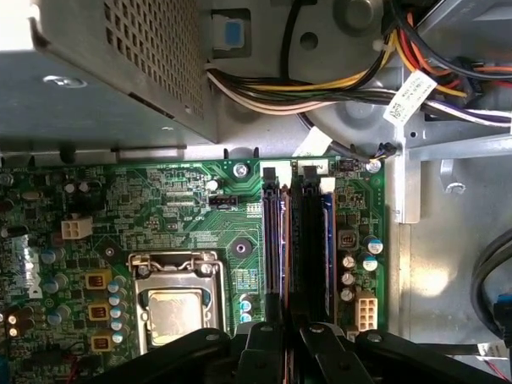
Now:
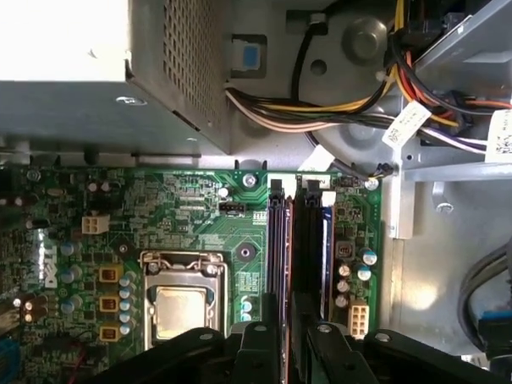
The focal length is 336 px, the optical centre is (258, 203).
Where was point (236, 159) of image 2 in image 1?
[225, 148]
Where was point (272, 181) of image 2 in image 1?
[265, 169]
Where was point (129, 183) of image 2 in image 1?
[110, 182]
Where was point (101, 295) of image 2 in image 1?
[90, 303]
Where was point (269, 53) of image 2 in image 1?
[254, 29]
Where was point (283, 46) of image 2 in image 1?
[269, 20]
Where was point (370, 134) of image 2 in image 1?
[369, 111]
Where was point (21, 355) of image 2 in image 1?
[10, 371]
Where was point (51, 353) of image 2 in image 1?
[42, 366]
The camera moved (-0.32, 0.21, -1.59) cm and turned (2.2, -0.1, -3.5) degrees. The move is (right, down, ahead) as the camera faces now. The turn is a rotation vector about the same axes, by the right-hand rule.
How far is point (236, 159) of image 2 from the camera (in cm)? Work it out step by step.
Match in image 1: (225, 148)
Lens distortion: small
Without the rotation = (225, 148) rotated by (-2.2, 0.1, 3.5) degrees = (229, 159)
Disparity in x = 229 − 236 = -7 px, too small to triangulate
Estimated depth ≈ 20.9 cm
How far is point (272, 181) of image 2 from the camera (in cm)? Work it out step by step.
Match in image 1: (265, 169)
Lens distortion: small
Without the rotation = (265, 169) rotated by (-2.2, 0.1, 3.5) degrees = (267, 182)
Disparity in x = 267 − 272 = -5 px, too small to triangulate
Estimated depth ≈ 19.0 cm
